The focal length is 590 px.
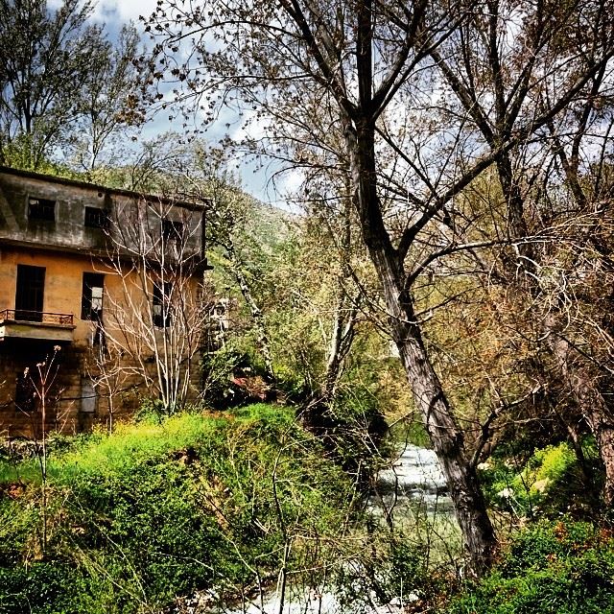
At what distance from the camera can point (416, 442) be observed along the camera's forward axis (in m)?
16.2

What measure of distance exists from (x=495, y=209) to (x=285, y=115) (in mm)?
3049

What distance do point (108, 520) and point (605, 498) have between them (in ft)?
26.4

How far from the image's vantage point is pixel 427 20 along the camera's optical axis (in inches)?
249

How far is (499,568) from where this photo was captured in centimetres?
551

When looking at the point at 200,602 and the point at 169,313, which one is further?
the point at 169,313

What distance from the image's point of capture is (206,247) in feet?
79.3

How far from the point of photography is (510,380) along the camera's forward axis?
34.7ft

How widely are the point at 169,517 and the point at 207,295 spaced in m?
10.2

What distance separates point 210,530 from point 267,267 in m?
14.1

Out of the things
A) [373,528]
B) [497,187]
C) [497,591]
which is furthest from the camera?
[497,187]

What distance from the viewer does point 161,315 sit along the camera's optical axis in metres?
20.8

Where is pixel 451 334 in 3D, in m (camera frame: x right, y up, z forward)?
(3.03, -0.57, 12.30)

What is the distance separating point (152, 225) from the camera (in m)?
20.7

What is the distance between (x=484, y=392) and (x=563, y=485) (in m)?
3.27

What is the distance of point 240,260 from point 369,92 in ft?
58.2

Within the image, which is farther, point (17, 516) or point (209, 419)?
point (209, 419)

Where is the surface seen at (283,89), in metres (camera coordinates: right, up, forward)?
(-0.30, 2.76, 7.46)

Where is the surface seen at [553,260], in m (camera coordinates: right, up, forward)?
(2.64, 0.50, 6.29)

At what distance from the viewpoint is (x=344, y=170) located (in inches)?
325

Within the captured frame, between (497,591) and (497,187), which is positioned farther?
(497,187)

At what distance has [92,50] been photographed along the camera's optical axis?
79.0ft

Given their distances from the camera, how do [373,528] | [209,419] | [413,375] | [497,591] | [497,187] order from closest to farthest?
1. [497,591]
2. [413,375]
3. [373,528]
4. [497,187]
5. [209,419]
